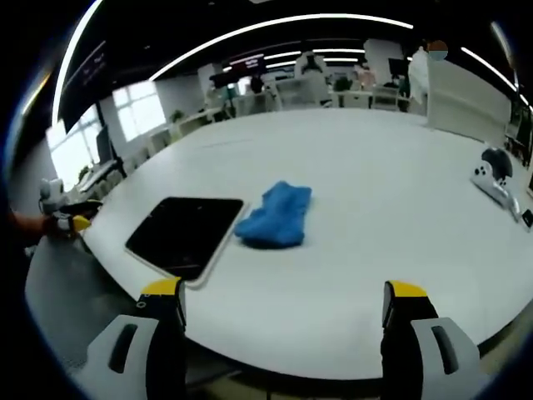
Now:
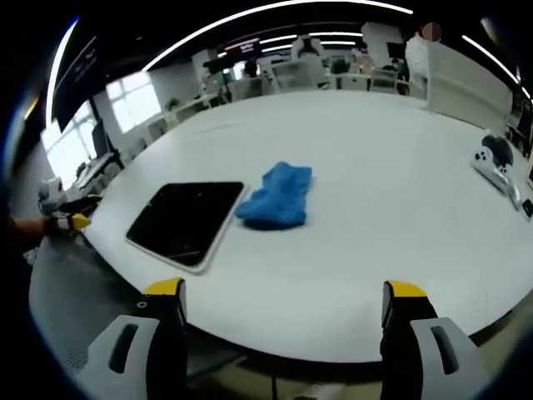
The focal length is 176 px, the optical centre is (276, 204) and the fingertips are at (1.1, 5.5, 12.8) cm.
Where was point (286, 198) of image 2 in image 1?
[284, 218]
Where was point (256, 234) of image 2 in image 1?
[254, 252]
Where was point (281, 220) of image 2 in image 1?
[279, 240]
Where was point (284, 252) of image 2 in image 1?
[281, 270]
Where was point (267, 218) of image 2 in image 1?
[265, 238]
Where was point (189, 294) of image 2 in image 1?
[187, 307]
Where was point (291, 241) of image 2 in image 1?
[290, 260]
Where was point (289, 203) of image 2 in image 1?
[287, 223]
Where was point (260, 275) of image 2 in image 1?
[257, 292]
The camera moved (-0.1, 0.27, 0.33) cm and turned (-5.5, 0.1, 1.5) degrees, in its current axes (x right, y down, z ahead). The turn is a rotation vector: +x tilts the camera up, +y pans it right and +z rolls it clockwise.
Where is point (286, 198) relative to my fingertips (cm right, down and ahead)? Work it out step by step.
Same point in image 1: (284, 218)
Lens distortion: small
Without the rotation = (284, 218) rotated by (5.5, -0.1, -1.5) degrees = (284, 201)
Shift in y = 201 - 198 = 3 px, too small to triangulate
Depth by eye ≈ 21.3 cm
Right of the camera = (x - centre x) · depth / focal length = (286 - 276) · 21.3 / 176 = 1.2 cm
Down from the camera = (y - centre y) · depth / focal length = (198 - 204) · 21.3 / 176 = -0.7 cm
Offset = (right, down, depth) - fingertips = (1.2, -0.7, 21.3) - (1.1, 5.5, 12.8) = (0.1, -6.2, 8.5) cm
Between the fingers? no
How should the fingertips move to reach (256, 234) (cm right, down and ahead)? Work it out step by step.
Same point in image 1: (254, 252)
Lens distortion: small
Without the rotation = (254, 252) rotated by (5.5, -0.1, -1.5) degrees = (255, 235)
Shift in x = 255 - 256 = -1 px, too small to triangulate
Depth by eye ≈ 20.7 cm
Right of the camera = (x - centre x) · depth / focal length = (256 - 276) · 20.7 / 176 = -2.4 cm
Down from the camera = (y - centre y) · depth / focal length = (234 - 204) · 20.7 / 176 = 3.5 cm
Offset = (right, down, depth) - fingertips = (-2.4, 3.5, 20.7) - (1.1, 5.5, 12.8) = (-3.5, -2.0, 7.9) cm
Between the fingers? no
